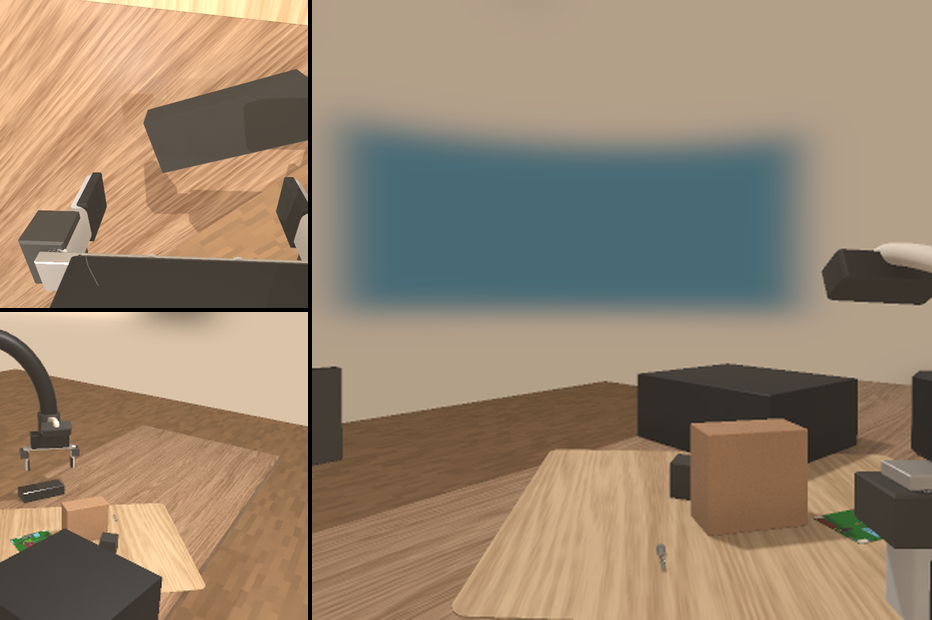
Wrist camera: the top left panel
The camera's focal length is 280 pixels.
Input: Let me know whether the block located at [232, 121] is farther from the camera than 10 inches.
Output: Nope.
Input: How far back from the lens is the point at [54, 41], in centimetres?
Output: Around 19.9 centimetres.
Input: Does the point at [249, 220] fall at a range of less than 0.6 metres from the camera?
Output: Nope.
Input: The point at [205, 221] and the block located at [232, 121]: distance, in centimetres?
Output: Around 12.4 centimetres.
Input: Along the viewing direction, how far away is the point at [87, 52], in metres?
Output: Around 0.201 metres.
